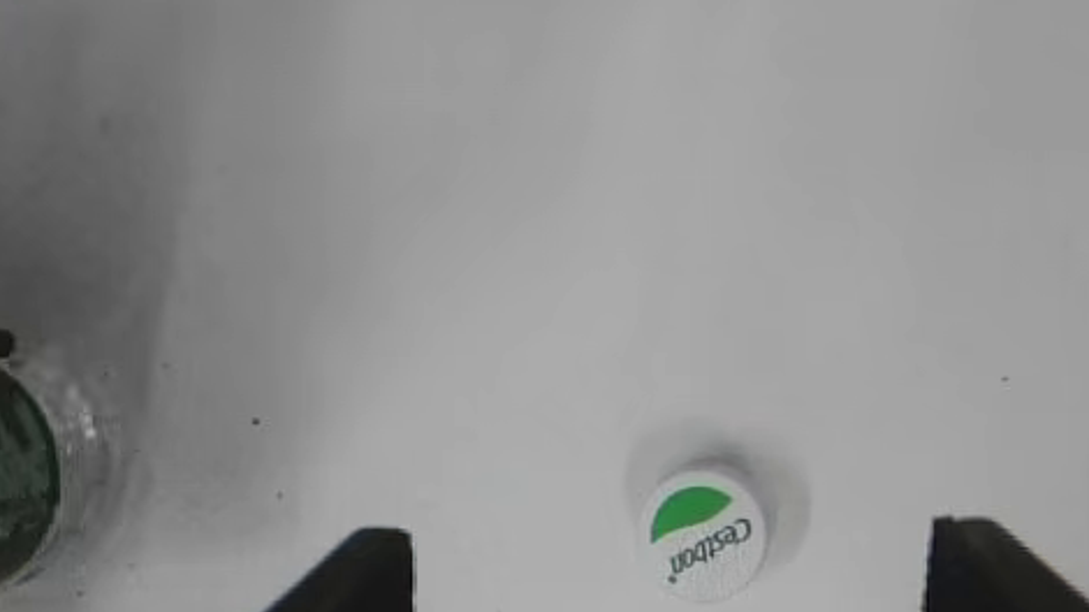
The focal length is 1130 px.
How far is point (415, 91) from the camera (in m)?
0.288
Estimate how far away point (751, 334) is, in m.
0.283
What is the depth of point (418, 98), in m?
0.288
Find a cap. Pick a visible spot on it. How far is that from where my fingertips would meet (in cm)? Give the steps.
Where the fingertips would meet: at (671, 608), depth ≈ 12.1 cm
Cap: at (700, 529), depth ≈ 27.6 cm
Forward = object depth − fingertip depth = 27.6 − 12.1 = 15.5 cm
Right of the fingertips ≈ 0.6 cm
Down from the fingertips ≈ 1.3 cm
Straight-line distance = √(forward² + right² + down²) = √(15.5² + 0.6² + 1.3²) = 15.6 cm
